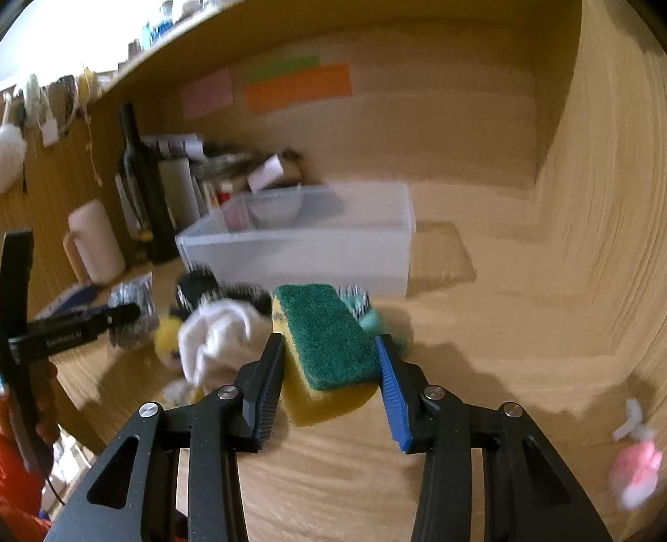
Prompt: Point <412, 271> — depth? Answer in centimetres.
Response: 29cm.

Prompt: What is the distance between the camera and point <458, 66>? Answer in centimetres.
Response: 29cm.

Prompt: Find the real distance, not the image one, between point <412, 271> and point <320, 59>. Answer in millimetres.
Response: 377mm.

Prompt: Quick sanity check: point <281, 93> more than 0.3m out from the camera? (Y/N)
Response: Y.

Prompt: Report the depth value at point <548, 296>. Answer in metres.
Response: 0.22m.

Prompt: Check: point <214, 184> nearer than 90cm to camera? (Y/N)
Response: Y.

